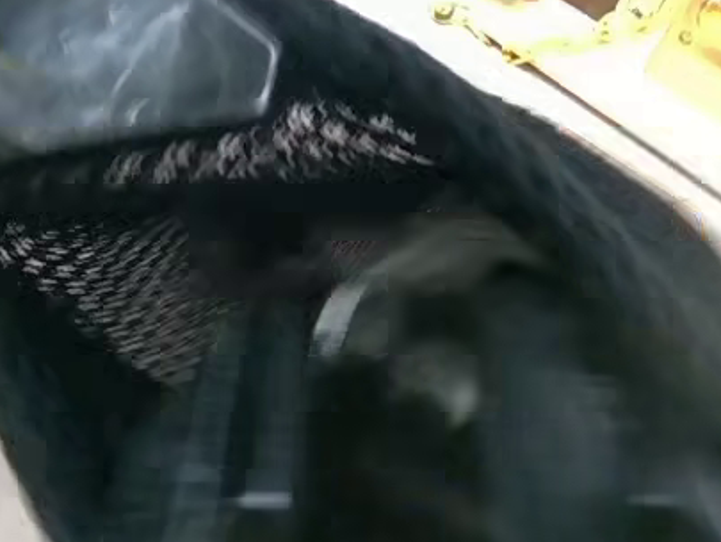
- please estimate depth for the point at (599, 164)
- about 7.5 centimetres
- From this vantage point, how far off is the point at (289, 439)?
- about 6.4 centimetres
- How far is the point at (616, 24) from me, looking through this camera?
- about 29.9 centimetres
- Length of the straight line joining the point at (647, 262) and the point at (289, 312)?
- about 3.9 centimetres
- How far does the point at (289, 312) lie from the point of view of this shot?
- about 8.2 centimetres
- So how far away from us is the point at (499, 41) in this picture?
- about 33.7 centimetres
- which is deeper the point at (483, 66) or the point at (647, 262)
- the point at (483, 66)
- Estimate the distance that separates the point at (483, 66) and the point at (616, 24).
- about 6.2 centimetres
